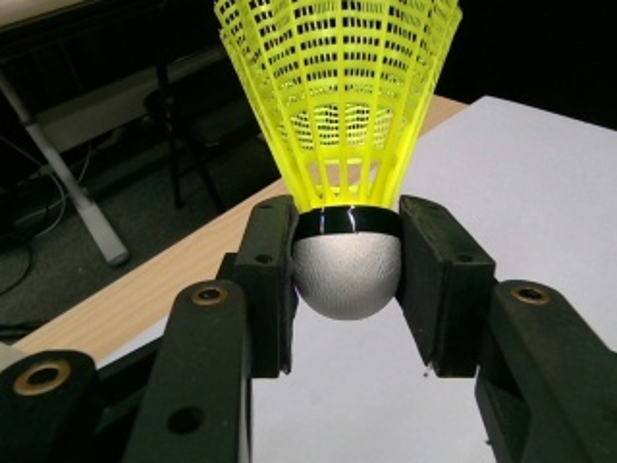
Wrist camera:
How far into the scene is the point at 218,226, counting from the camera? Answer in a sentence.
It's 0.5 m away.
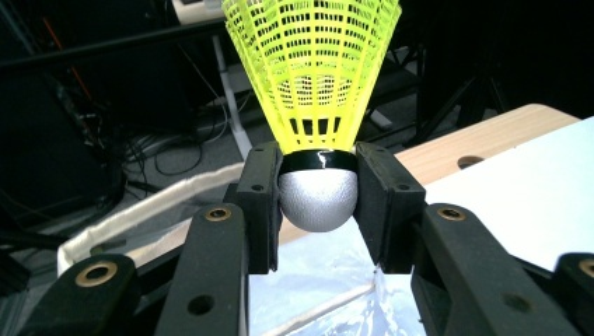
How far into the scene is the point at 88,31, counting from the camera? Answer in a sentence.
It's 1.3 m away.
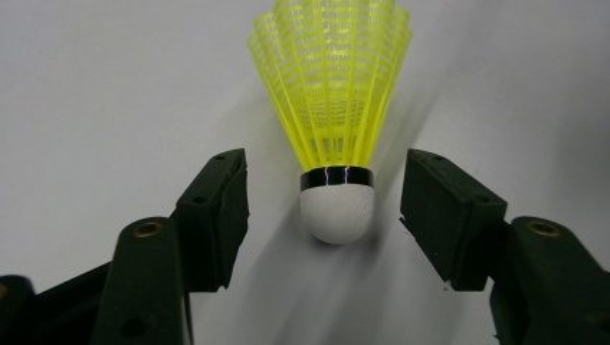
How far into the scene is the point at 369,151, counting from the camera? Answer in a sentence.
It's 0.1 m away.
